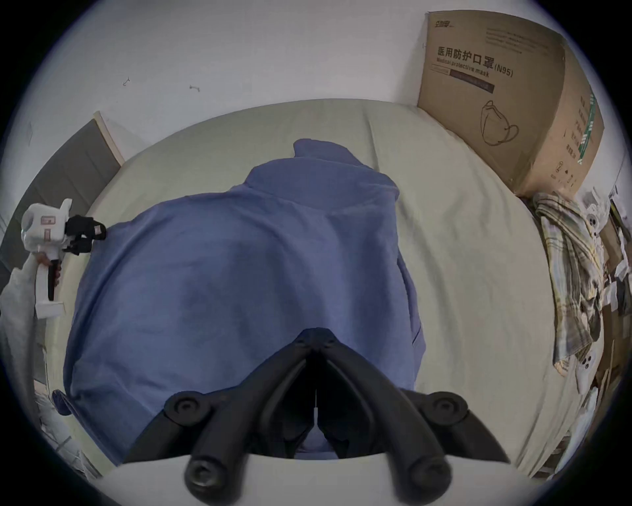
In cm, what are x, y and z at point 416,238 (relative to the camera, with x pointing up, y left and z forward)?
(1.7, -11.2, 19.0)

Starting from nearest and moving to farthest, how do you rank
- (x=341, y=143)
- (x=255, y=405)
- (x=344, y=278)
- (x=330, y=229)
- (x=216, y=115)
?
(x=255, y=405) → (x=344, y=278) → (x=330, y=229) → (x=341, y=143) → (x=216, y=115)

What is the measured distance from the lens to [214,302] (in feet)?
0.531

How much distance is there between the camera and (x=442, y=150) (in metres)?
0.317

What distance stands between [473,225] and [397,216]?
12.2 centimetres

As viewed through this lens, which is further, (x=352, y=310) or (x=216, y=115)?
(x=216, y=115)

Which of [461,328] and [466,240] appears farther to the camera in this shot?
[466,240]

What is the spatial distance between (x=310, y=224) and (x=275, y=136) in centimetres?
28.5

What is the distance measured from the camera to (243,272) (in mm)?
176

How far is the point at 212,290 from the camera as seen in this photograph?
16.8 cm

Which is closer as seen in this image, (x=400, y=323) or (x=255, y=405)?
(x=255, y=405)

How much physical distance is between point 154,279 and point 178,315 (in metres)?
0.070

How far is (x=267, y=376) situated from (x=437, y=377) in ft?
0.473

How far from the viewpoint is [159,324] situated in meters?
0.145

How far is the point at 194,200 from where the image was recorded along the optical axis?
23.0 centimetres

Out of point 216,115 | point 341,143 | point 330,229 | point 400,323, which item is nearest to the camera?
point 400,323

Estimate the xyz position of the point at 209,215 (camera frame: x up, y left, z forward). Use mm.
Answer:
(49, 138, 214)

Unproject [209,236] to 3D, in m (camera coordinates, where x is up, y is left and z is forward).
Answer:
(0.020, 0.126, 0.198)

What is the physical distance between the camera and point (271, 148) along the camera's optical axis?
0.320 metres

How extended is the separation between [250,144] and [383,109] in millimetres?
456

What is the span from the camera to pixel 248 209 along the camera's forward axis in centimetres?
21.1

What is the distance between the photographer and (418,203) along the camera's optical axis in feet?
0.722

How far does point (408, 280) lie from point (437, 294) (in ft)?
0.117
